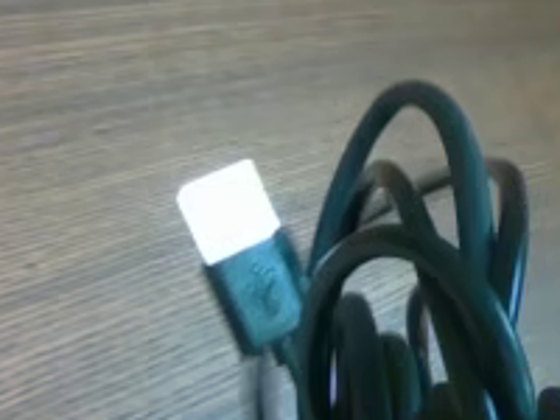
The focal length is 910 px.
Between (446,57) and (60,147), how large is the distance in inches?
8.18

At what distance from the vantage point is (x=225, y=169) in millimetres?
363

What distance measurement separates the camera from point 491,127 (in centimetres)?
45.6

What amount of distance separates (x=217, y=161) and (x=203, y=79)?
35 mm

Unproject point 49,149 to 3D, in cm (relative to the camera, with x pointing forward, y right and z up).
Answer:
(33.0, -7.4, 2.1)

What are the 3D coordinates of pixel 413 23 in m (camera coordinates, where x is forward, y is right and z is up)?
(0.457, 0.067, 0.095)

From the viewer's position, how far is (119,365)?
313 mm

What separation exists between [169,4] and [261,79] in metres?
0.05

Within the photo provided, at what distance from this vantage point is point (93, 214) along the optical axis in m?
0.33

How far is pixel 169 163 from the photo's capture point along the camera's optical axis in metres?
0.35

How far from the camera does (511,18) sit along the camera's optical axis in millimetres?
504

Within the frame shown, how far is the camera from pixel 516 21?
0.51 meters

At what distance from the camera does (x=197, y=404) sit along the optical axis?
0.32 metres

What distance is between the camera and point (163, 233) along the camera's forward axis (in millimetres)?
339

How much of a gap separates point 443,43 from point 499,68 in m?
0.04

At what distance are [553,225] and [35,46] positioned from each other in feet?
0.84

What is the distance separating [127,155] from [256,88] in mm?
68

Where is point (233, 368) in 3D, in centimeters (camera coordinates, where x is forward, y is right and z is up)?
(33.2, -1.4, -5.3)
